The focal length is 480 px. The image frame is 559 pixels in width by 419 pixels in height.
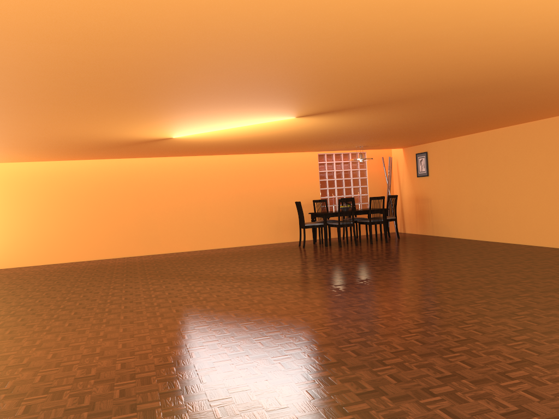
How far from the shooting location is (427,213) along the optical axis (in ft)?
29.9

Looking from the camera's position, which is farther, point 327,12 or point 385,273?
point 385,273

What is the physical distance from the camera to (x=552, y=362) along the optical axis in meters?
2.41

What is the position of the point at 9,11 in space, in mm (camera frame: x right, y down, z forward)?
(-1073, -787, 1925)

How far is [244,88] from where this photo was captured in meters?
3.52

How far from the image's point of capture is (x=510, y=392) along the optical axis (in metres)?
2.10

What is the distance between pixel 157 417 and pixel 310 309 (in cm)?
194

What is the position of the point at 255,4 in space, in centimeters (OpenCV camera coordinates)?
(-10, -85, 200)

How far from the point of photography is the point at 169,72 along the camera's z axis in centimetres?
296

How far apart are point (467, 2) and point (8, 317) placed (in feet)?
14.1

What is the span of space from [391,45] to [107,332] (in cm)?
274

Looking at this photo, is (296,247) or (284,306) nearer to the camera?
(284,306)

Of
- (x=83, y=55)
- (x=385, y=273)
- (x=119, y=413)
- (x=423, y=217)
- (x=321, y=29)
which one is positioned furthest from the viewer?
(x=423, y=217)

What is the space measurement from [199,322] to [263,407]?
65.0 inches

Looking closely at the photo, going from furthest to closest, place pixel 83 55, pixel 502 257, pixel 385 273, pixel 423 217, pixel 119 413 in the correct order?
pixel 423 217 > pixel 502 257 > pixel 385 273 > pixel 83 55 > pixel 119 413

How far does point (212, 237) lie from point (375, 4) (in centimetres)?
731

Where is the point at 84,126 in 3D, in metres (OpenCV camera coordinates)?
(-1.91, -0.81, 4.75)

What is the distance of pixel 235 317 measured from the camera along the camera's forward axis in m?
3.75

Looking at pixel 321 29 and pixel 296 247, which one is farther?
pixel 296 247

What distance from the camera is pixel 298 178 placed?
9.56 m

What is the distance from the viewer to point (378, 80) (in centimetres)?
355

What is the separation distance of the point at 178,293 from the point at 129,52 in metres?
2.90

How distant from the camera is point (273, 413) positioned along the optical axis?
6.71ft
